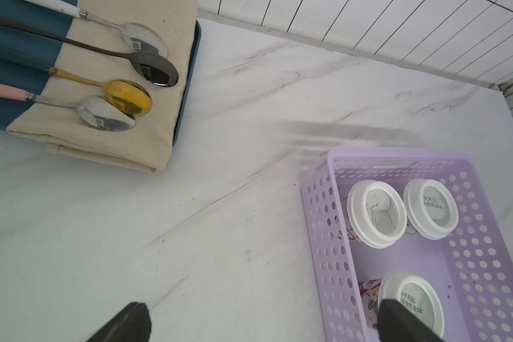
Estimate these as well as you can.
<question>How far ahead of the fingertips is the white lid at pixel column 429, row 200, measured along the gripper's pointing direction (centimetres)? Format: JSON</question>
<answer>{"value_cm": 20.1}</answer>
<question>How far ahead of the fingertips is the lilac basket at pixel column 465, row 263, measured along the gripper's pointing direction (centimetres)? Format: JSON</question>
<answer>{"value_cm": 20.1}</answer>
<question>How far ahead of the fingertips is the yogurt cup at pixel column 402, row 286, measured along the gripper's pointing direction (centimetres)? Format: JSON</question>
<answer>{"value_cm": 10.7}</answer>
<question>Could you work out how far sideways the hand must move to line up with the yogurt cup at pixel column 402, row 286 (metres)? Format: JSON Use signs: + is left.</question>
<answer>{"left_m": -0.147}</answer>
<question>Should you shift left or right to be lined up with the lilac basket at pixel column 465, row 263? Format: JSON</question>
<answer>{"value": "right"}</answer>
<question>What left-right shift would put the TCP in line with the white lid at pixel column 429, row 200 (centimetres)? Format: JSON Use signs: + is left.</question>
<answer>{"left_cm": -22.3}</answer>
